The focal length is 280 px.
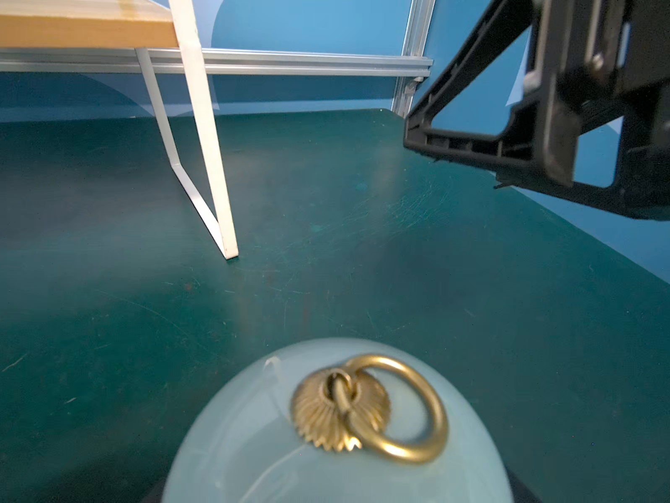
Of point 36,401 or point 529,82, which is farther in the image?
point 36,401

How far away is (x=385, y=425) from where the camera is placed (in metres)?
0.07

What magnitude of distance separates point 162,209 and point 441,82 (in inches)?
11.65

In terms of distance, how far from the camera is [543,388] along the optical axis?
20.1 centimetres

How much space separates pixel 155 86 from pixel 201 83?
0.20m

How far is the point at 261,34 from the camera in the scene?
0.53m

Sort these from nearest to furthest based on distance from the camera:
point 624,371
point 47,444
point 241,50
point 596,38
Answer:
point 596,38
point 47,444
point 624,371
point 241,50

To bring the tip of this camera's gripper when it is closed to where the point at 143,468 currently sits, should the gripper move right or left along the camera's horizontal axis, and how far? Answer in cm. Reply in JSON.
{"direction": "left", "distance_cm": 10.5}

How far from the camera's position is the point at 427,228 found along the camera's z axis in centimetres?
33.4

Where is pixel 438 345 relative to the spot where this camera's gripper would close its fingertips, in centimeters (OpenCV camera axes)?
(8.1, 1.4, 12.7)

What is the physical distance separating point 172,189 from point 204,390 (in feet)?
0.80

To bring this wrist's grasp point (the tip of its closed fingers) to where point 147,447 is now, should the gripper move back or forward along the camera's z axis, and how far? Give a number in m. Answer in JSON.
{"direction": "forward", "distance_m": 0.061}

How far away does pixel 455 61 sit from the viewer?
11.7cm

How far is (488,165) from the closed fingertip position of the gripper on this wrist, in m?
0.10

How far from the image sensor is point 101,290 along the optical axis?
0.742ft

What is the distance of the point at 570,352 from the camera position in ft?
0.74

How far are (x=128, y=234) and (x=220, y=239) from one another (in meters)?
0.09

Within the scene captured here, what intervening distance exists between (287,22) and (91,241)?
1.585 feet

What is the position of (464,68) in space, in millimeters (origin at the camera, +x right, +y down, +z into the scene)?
(51, -66, 114)

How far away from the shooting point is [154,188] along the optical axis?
0.33 meters

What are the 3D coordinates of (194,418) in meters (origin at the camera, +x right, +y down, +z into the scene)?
(-0.085, 0.095, 0.166)

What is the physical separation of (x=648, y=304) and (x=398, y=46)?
613 mm

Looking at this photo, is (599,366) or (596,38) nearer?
(596,38)

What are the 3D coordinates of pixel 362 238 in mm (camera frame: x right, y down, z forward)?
(30, -12, 307)

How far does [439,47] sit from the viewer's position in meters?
0.59

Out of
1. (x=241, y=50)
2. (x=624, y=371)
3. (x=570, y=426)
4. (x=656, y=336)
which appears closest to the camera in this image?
(x=570, y=426)

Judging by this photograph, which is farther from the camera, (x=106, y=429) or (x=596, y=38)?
(x=106, y=429)
